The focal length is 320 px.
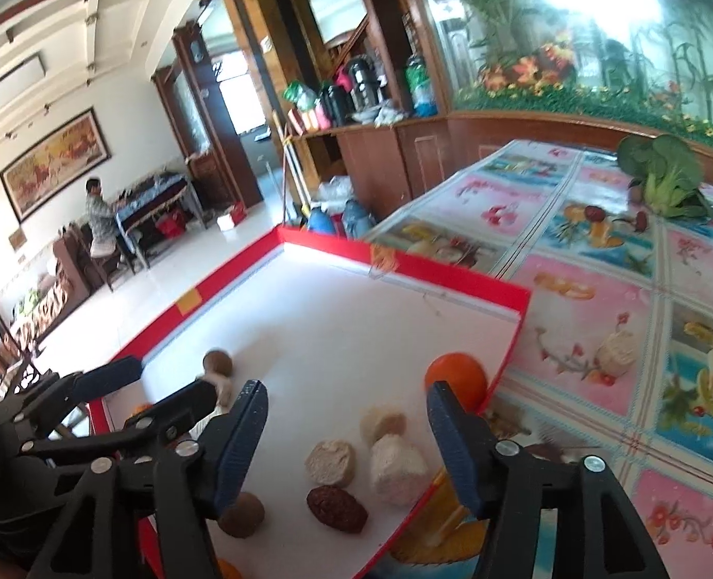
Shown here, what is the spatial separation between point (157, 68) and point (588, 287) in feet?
17.588

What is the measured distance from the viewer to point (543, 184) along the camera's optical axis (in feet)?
1.213

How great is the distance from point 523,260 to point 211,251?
9.425 ft

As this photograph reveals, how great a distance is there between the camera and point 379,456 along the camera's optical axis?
129 millimetres

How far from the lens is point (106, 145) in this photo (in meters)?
3.186

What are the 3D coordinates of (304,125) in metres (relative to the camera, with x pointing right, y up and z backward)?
(-0.317, 1.021, -1.771)

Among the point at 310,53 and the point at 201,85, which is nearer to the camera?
the point at 310,53

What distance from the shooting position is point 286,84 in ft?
5.464

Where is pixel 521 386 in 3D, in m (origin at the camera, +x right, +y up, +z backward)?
(0.097, -0.056, -0.162)

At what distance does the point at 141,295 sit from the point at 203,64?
259.1 centimetres

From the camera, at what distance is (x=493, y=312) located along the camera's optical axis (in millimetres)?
207

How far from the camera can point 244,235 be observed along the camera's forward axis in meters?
2.771

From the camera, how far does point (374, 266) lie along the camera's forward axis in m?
0.266

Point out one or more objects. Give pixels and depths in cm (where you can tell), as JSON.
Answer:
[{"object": "date", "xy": [336, 508], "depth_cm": 11.7}, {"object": "leafy green vegetable", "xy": [666, 175]}, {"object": "flowered cloth", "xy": [609, 273], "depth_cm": 20.9}, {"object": "brown ball", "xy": [240, 514], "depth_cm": 11.5}, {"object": "pale chunk", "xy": [615, 348], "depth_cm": 14.0}]

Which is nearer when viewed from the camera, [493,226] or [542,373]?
[542,373]

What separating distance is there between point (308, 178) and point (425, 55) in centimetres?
118.9

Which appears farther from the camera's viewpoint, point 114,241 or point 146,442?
point 114,241

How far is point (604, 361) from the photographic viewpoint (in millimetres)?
152
